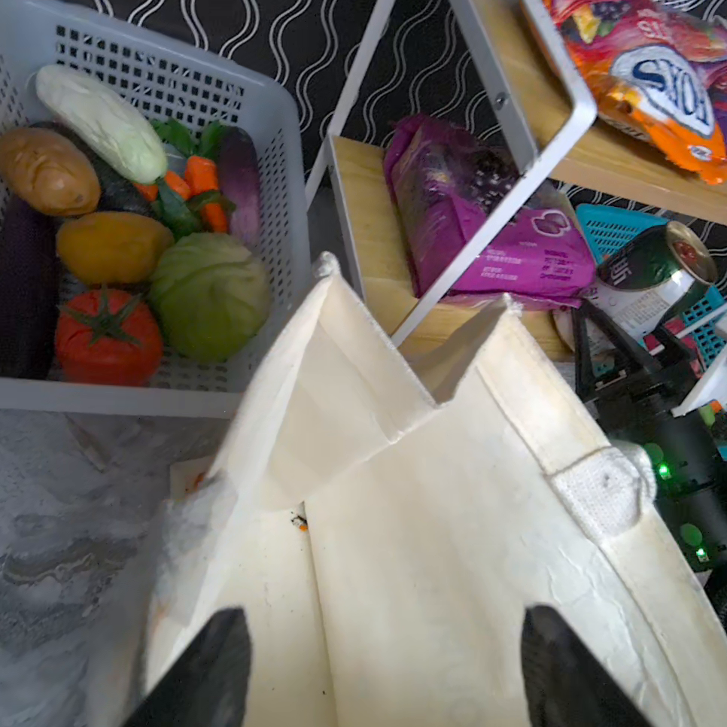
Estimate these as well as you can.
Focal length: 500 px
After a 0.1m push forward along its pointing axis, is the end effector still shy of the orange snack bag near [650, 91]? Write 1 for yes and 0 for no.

1

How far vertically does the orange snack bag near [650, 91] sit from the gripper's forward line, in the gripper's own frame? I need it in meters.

0.083m up

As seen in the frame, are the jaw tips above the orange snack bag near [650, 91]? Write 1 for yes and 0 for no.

0

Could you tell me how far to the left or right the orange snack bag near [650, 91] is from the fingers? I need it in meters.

0.123m right

